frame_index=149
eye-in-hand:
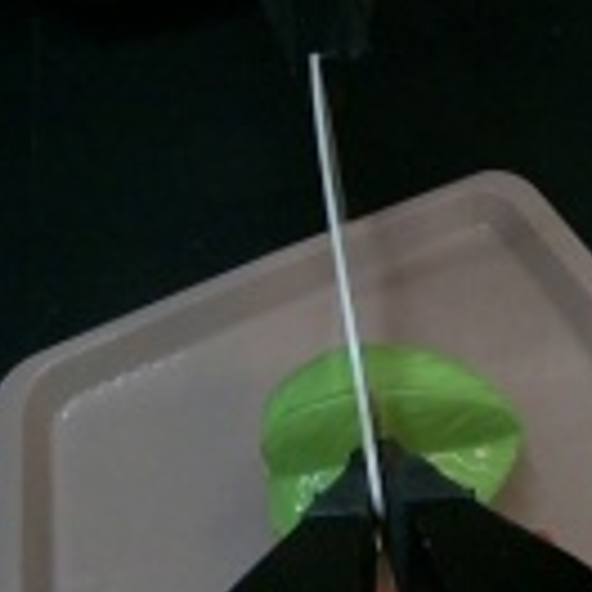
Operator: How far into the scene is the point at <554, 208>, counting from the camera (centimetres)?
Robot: 28.6
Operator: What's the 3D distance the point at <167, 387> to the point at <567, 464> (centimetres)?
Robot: 13.7
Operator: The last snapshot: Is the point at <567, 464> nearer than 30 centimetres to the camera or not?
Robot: yes
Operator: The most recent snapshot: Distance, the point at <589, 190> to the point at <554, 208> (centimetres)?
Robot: 1.9
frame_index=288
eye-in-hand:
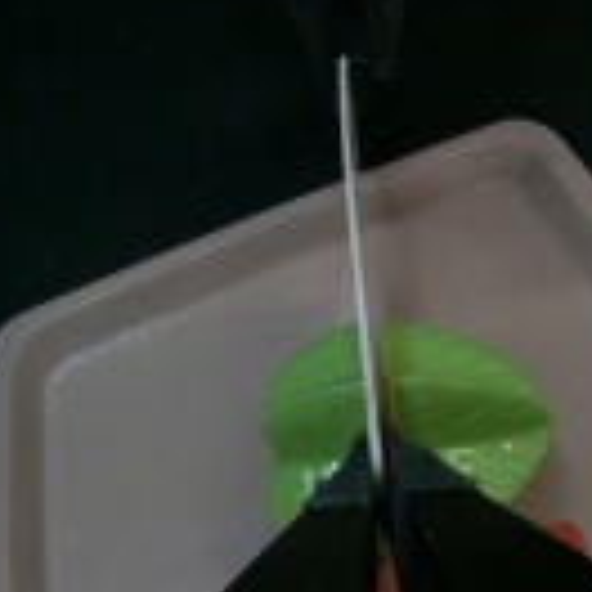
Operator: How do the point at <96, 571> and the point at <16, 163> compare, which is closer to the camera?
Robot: point at <96, 571>
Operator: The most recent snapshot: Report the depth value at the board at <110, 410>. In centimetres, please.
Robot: 22.5
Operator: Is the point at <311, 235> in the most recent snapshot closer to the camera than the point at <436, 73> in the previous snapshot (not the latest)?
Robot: yes
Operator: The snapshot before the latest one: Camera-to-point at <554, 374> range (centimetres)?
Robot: 23.9
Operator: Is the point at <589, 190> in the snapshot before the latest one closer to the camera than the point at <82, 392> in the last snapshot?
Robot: no
